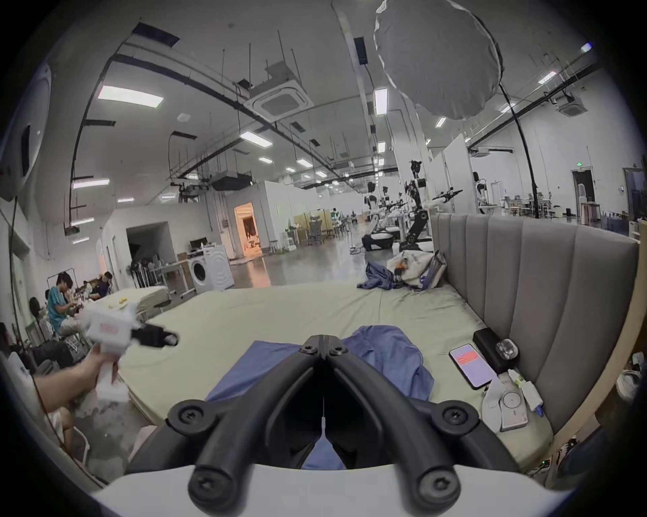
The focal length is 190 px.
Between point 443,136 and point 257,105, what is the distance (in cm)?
705.1

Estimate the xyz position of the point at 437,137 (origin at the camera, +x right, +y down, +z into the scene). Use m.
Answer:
(4.559, -4.839, 5.763)

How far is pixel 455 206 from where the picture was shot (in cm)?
274.2

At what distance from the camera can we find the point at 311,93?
15.452 feet

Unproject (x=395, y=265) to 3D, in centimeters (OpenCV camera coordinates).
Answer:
(40.9, 3.7, 104.0)

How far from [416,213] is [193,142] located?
8.015 meters

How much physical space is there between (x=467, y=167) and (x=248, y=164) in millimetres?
8026

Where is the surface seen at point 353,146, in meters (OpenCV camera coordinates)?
(1.297, -4.745, 7.171)

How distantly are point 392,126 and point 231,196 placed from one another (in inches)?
269.01

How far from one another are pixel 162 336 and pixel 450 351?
2.381 ft

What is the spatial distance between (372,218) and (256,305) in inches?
146.14

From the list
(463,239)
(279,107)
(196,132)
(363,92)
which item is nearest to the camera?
(463,239)

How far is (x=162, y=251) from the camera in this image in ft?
19.166

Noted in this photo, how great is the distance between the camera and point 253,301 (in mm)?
1156

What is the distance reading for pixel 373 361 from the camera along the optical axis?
0.464 meters

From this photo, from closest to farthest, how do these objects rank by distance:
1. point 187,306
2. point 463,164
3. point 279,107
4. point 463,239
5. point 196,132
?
point 463,239
point 187,306
point 463,164
point 279,107
point 196,132

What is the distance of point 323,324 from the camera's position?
2.441 feet

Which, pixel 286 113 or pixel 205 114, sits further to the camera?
pixel 205 114

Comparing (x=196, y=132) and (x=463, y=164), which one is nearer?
(x=463, y=164)

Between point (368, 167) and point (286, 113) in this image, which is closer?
point (286, 113)

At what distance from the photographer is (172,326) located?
0.892m

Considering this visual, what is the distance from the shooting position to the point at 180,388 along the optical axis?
1.346 ft

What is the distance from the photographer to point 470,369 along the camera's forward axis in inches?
12.92
